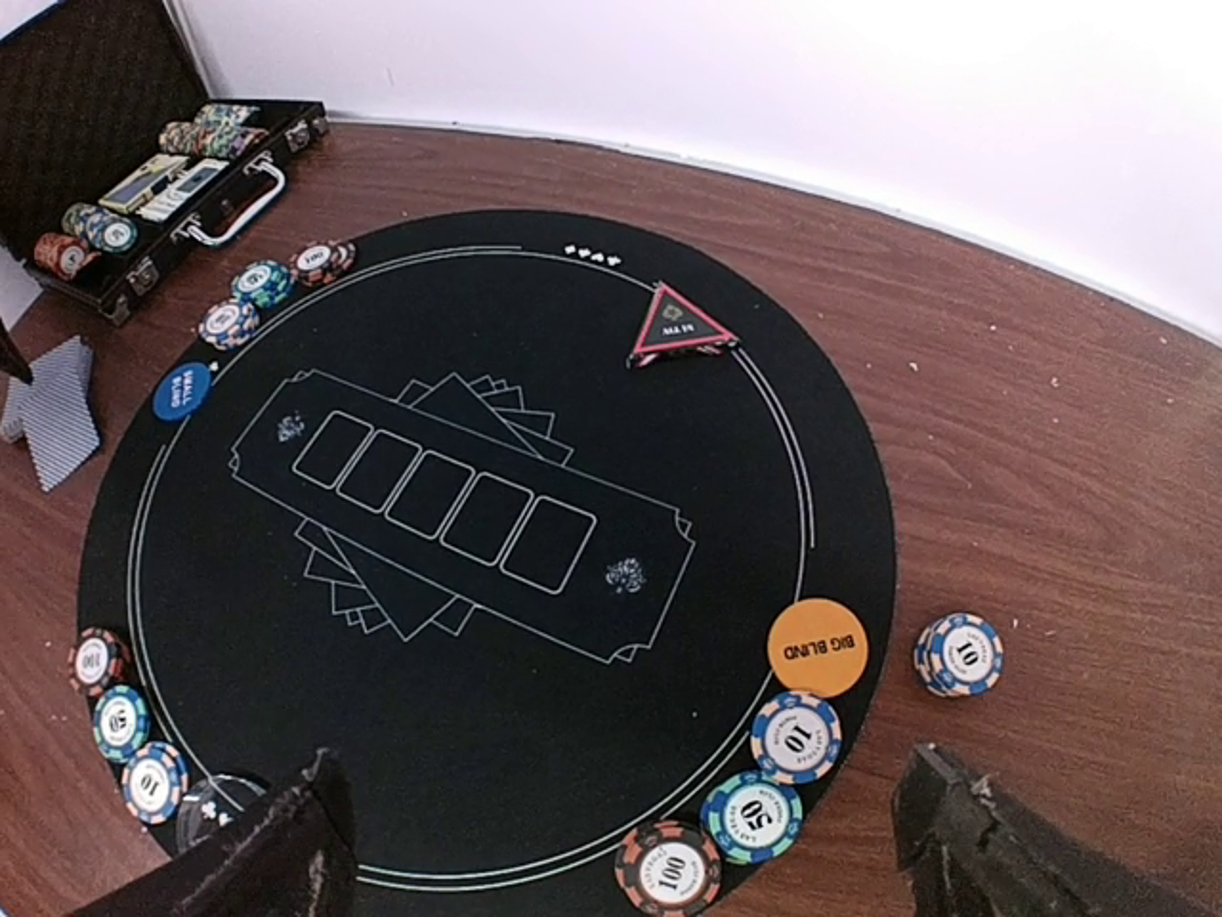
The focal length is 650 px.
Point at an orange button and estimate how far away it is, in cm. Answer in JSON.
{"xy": [816, 640], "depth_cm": 28.5}
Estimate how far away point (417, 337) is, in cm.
39.4
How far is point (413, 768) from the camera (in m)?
0.257
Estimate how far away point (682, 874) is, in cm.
22.2
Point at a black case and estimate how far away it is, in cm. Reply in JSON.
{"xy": [134, 65], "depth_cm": 47.3}
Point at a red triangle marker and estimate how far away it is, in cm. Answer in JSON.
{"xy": [676, 325], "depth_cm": 38.1}
